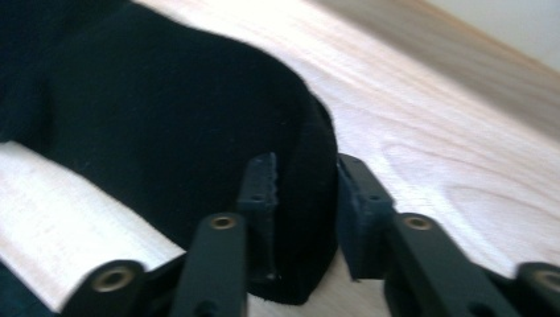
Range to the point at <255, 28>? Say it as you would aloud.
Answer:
thirteen centimetres
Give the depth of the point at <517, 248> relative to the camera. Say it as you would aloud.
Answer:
ten centimetres
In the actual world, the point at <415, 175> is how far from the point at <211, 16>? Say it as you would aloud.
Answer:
eleven centimetres
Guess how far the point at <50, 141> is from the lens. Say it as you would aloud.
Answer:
twelve centimetres
